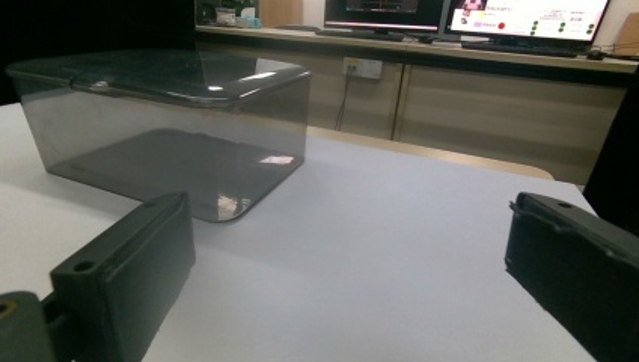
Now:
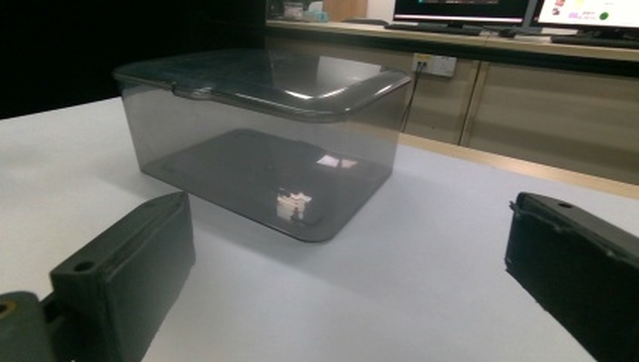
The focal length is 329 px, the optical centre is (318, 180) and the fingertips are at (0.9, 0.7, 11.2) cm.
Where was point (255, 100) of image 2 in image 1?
[153, 90]
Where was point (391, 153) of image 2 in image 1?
[301, 142]
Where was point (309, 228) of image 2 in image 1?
[216, 210]
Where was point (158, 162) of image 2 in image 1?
[67, 162]
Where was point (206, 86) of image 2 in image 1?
[105, 79]
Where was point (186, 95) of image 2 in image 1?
[85, 89]
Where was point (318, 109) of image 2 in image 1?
[214, 96]
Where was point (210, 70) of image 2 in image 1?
[113, 65]
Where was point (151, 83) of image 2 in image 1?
[47, 79]
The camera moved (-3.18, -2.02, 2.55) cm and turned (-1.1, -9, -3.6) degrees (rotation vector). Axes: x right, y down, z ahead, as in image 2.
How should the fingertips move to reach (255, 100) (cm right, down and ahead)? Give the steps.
Same point in image 1: (153, 90)
Lens distortion: small
Corrected for the turn = (153, 90) rotated by (1.1, 9, 3.6) degrees = (218, 81)
Shift in x = 218 - 255 = -37 px
Pixels from centre = 218 - 318 = -100 px
Depth = (focal length · move right - pixels from centre · move ahead) / shift = (329 · (-3.18) - (-100) · 2.55) / (-37) = (-1046.22 - (-255)) / (-37) = -791.22 / (-37) = 21.4 cm
Right of the camera = (x - centre x) · depth / focal length = (255 - 318) · 21.4 / 329 = -4.1 cm
Down from the camera = (y - centre y) · depth / focal length = (100 - 180) · 21.4 / 329 = -5.2 cm
From the fingertips = (right, down, depth) - fingertips = (-4.1, -5.2, 21.4) - (0.9, 0.7, 11.2) = (-5.0, -5.9, 10.2) cm
If I closed now, would that point be between the fingertips? no
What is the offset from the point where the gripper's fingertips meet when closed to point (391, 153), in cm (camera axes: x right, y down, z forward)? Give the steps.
Same point in image 1: (301, 142)
Lens distortion: small
Corrected for the turn = (301, 142) rotated by (1.1, 9, 3.6) degrees = (355, 136)
Shift in x = 355 - 391 = -36 px
Pixels from centre = 355 - 318 = 37 px
Depth = (focal length · move right - pixels from centre · move ahead) / shift = (329 · (-3.18) - 37 · 2.55) / (-36) = (-1046.22 - 94.35) / (-36) = -1140.57 / (-36) = 31.7 cm
Right of the camera = (x - centre x) · depth / focal length = (391 - 318) · 31.7 / 329 = 7.0 cm
Down from the camera = (y - centre y) · depth / focal length = (153 - 180) · 31.7 / 329 = -2.6 cm
From the fingertips = (right, down, depth) - fingertips = (7.0, -2.6, 31.7) - (0.9, 0.7, 11.2) = (6.1, -3.3, 20.5) cm
If I closed now, would that point be between the fingertips? no
